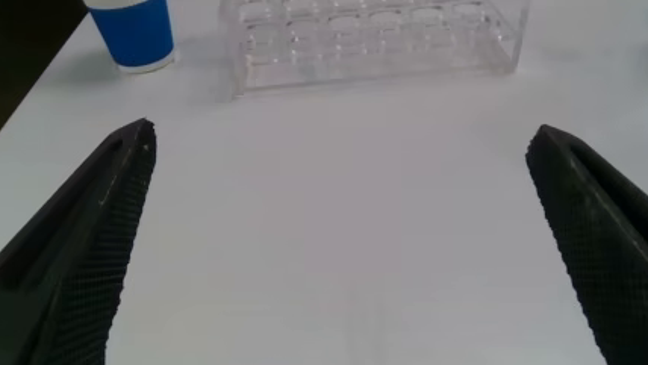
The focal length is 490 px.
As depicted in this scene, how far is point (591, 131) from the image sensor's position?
35.3 cm

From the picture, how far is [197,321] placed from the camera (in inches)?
10.22

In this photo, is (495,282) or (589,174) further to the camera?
(495,282)

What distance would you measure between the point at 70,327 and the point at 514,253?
0.252 m

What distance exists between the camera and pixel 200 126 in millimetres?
384

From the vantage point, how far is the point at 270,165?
1.132 ft

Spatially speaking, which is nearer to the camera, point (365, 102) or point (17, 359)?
point (17, 359)

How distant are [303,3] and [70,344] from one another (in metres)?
0.350

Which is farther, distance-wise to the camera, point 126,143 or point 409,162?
point 409,162

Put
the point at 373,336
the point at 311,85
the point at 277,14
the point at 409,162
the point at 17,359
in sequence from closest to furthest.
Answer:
the point at 17,359, the point at 373,336, the point at 409,162, the point at 277,14, the point at 311,85

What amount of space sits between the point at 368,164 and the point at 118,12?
0.830ft

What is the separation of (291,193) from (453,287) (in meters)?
0.117

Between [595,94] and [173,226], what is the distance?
1.072ft

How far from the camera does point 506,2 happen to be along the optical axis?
1.243ft

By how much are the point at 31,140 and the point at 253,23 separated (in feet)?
0.677

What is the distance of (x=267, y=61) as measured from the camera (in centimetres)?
39.9

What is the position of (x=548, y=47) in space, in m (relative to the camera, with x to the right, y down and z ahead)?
(0.198, -0.119, 0.437)

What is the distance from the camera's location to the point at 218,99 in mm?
411

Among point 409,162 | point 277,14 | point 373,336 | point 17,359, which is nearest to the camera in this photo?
point 17,359

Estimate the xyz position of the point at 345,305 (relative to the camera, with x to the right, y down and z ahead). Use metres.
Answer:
(0.011, 0.064, 0.262)

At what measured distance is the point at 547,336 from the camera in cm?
24.4

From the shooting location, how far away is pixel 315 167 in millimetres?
340

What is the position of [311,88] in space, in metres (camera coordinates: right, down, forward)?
(-0.011, -0.079, 0.410)
